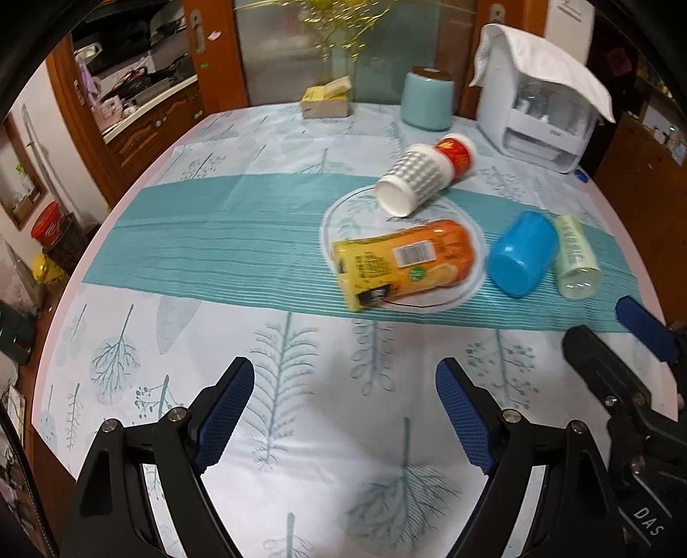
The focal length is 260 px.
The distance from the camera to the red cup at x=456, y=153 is 32.0 cm.
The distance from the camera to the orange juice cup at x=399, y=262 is 21.2 cm.
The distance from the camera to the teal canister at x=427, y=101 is 41.5 cm.
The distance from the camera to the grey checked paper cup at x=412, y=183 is 27.7 cm.
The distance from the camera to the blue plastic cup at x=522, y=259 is 21.8 cm.
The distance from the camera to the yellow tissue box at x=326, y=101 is 46.4 cm.
